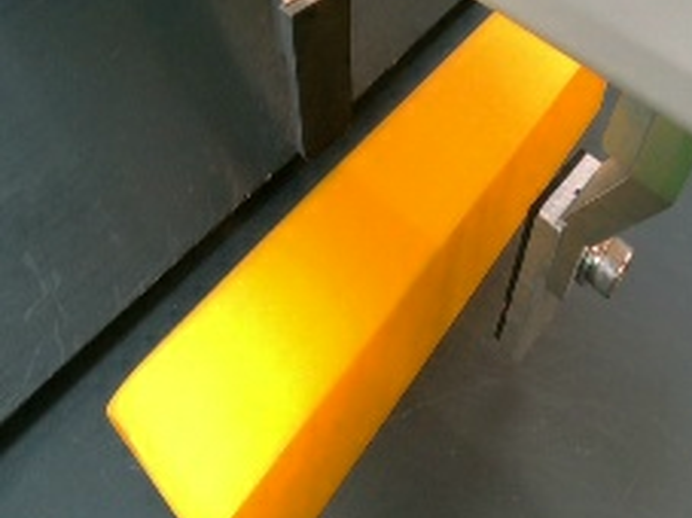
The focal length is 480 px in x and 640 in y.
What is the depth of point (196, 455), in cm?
9.7
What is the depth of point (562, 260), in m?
0.113
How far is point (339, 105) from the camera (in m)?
0.141
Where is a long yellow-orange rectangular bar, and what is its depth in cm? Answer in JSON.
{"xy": [254, 412], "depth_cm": 10.1}
